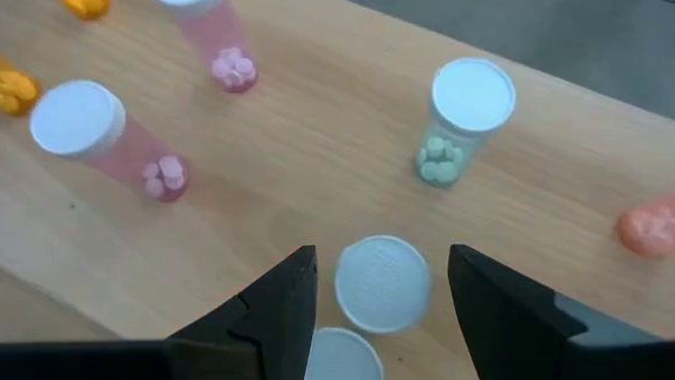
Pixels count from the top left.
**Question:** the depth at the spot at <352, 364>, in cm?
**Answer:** Approximately 10.5 cm.

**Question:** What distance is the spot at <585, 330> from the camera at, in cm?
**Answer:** That's 5.8 cm.

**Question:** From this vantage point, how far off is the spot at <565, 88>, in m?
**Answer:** Its depth is about 0.182 m.

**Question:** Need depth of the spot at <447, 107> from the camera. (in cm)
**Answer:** Estimated at 11.6 cm.

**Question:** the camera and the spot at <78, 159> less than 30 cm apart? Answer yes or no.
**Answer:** yes

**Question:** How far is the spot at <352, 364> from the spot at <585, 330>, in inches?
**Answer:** I get 2.5 in.

